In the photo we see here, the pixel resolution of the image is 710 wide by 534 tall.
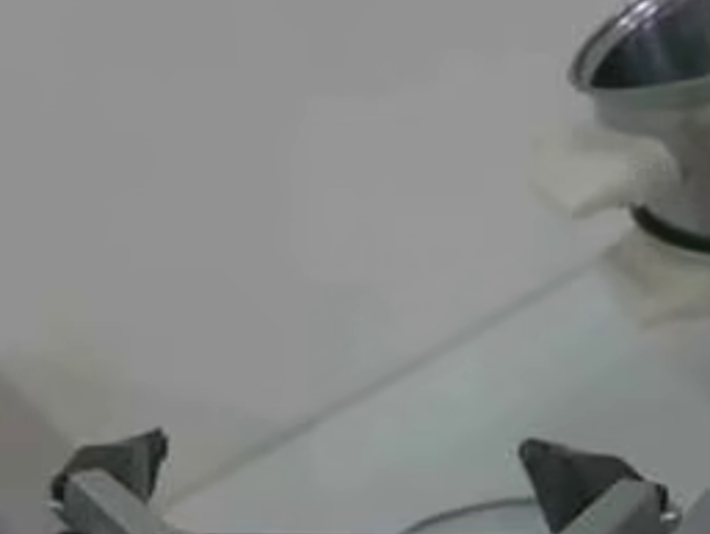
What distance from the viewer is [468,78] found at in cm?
70.6

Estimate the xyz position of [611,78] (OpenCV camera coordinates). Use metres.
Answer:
(0.129, -0.095, 0.460)

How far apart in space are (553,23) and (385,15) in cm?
13.1

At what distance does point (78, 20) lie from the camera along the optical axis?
0.67m

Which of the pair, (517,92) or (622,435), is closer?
(622,435)

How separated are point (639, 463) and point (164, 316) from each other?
0.39 m

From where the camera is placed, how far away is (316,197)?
72.3 cm

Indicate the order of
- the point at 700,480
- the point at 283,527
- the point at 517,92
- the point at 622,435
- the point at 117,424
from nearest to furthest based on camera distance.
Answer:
the point at 700,480 < the point at 622,435 < the point at 283,527 < the point at 517,92 < the point at 117,424

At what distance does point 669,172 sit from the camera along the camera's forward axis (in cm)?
36.7

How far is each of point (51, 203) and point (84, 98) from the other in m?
0.09

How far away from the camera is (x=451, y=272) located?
74.9 cm

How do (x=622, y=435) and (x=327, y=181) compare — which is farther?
(x=327, y=181)

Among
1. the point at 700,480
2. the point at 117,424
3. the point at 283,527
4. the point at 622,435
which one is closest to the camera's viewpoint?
the point at 700,480

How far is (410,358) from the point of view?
767 millimetres

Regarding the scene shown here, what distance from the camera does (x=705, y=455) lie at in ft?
1.65

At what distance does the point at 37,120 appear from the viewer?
2.255 feet

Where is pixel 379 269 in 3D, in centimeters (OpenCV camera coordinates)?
(1.9, 0.2, 74.3)

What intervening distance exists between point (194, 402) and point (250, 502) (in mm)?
98

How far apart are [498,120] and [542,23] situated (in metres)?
0.08

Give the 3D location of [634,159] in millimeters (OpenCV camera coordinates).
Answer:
(112, -44, 372)

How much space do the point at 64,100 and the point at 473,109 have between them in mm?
317

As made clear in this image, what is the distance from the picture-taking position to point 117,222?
2.348 feet
